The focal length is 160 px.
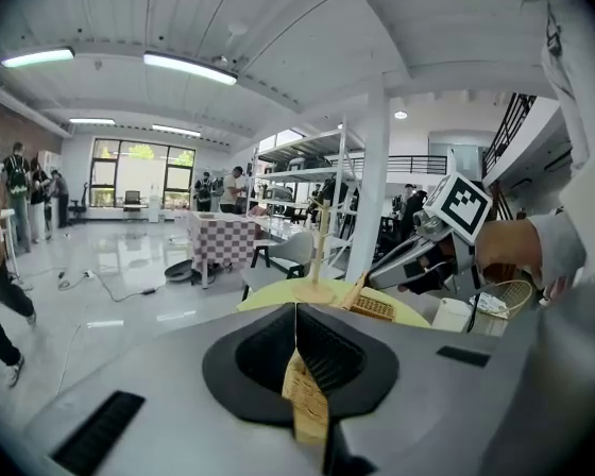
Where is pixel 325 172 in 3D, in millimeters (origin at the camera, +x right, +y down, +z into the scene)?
(309, -707, 1637)

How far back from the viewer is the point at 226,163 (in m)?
4.887

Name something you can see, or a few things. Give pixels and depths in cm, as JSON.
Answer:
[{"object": "box", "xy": [380, 305], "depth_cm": 38.4}]

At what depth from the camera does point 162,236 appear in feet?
9.609

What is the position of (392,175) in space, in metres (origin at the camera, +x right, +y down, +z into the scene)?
(4.398, -2.788, 6.429)

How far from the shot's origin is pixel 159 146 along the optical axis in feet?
11.392

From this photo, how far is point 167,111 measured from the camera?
7.284 feet

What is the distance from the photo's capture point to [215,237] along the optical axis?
1531 millimetres

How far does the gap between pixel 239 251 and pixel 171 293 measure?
87.4 cm

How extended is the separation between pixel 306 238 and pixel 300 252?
12.5 cm

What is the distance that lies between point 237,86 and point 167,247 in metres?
2.967

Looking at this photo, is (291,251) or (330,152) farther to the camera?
(330,152)

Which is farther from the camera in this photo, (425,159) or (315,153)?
(425,159)

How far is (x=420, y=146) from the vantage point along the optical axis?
5.515 m

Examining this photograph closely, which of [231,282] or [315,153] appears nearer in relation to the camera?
[231,282]

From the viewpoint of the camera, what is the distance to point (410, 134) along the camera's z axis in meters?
5.627

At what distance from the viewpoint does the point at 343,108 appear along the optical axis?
2.007 meters

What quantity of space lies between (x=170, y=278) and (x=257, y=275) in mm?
1173
